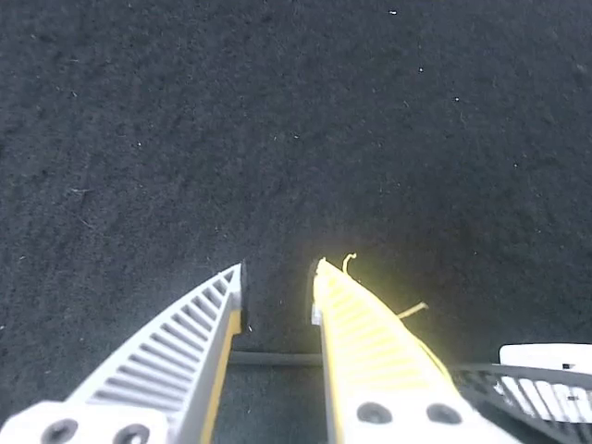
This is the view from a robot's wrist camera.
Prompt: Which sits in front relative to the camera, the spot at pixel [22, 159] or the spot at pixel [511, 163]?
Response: the spot at pixel [22, 159]

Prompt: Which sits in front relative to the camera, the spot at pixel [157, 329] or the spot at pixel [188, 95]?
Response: the spot at pixel [157, 329]

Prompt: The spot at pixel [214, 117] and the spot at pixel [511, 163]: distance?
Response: around 15.2 cm

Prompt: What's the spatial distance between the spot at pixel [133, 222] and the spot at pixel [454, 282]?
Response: around 14.4 cm

